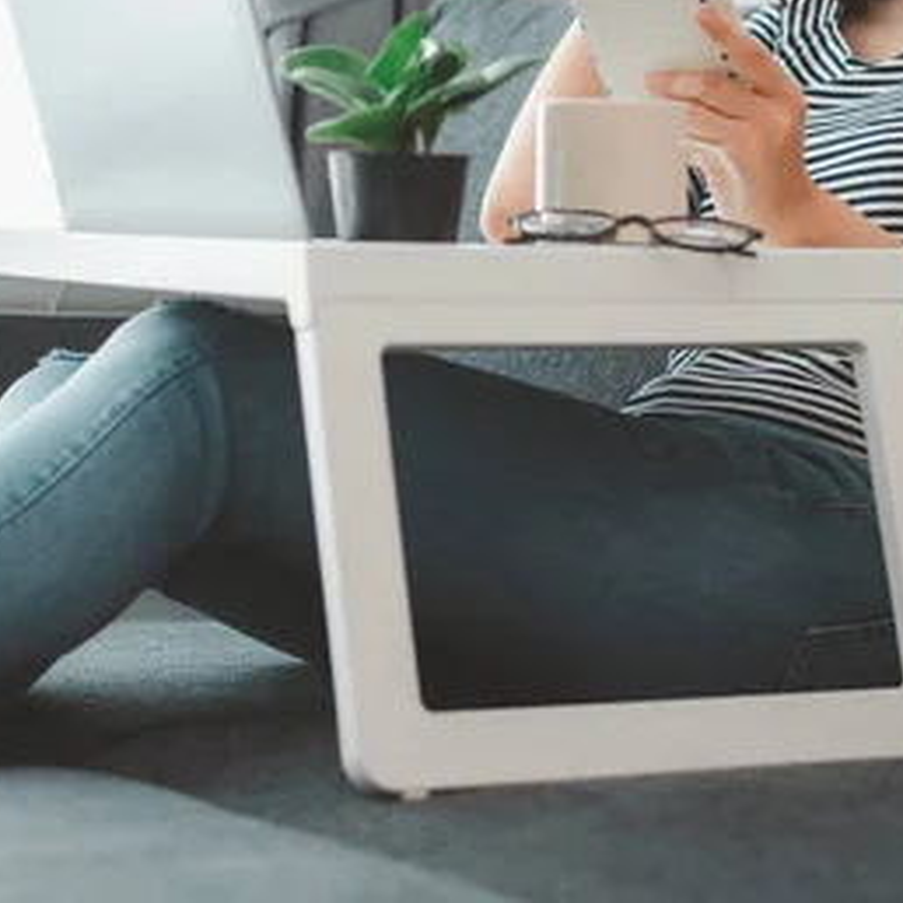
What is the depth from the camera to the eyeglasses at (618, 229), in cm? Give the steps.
Opposite edges: (512, 224), (761, 237)
Actual span across the view ≈ 12.1 cm
Span in the image = √((761 - 512)² + (237 - 224)²) = 249 px
Focal length ≈ 2640 px
Distance = focal length × actual span / span in the image = 2640 × 12.1 / 249 = 128.3 cm
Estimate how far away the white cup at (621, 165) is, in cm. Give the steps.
Opposite edges: (536, 157), (689, 157)
Actual span across the view ≈ 7.6 cm
Span in the image = 689 - 536 = 153 px
Distance = focal length × actual span / span in the image = 2640 × 7.6 / 153 = 131.1 cm
